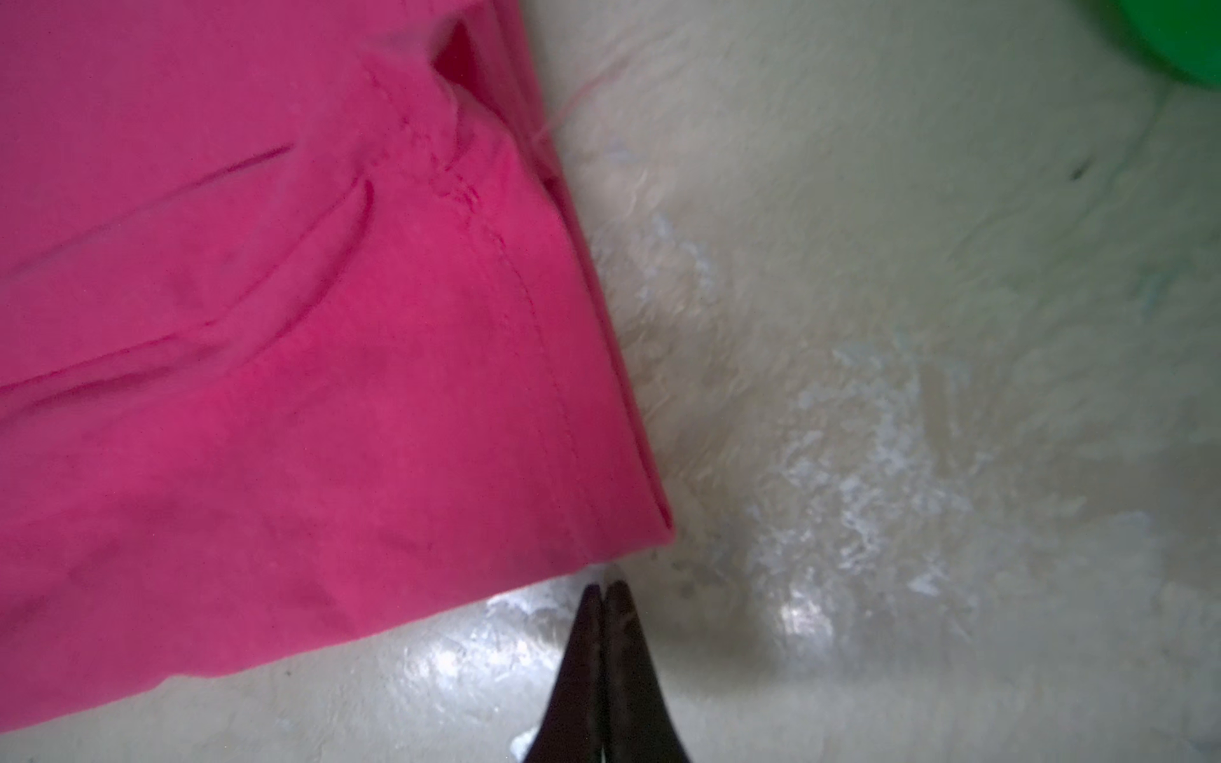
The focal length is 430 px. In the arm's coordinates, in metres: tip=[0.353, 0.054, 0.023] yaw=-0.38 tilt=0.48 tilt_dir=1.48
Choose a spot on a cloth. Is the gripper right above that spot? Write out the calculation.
Cloth: at (324, 435)
Going straight down, the gripper lands at: (603, 604)
Offset right in the image ~ -0.065 m
Offset up in the image ~ 0.038 m
Image right, in the arm's axes = (cos(yaw), sin(yaw)) = (cos(-0.38), sin(-0.38)) = (0.929, -0.371)
Image up, in the arm's axes = (-sin(yaw), cos(yaw)) = (0.371, 0.929)
Move = offset right * image right + offset up * image up = -0.065 * (0.929, -0.371) + 0.038 * (0.371, 0.929) = (-0.046, 0.059) m
Target = tip + move = (0.353, 0.054) + (-0.046, 0.059) = (0.307, 0.113) m
Distance to move = sqrt((-0.046)**2 + 0.059**2) = 0.075 m
Lined up (within 0.02 m)? 0.075 >= 0.02, so no
